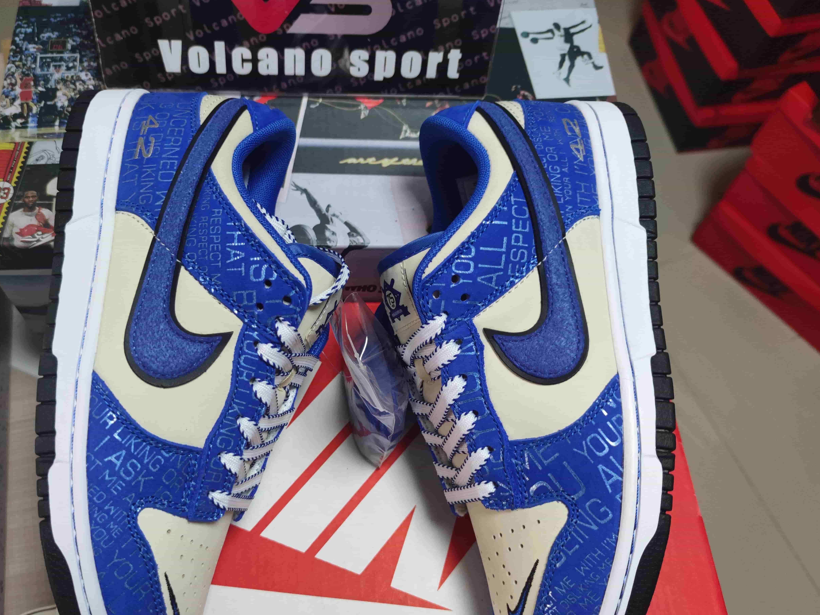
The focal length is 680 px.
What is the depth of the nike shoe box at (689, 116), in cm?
156.9
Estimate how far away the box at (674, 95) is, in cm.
156.9
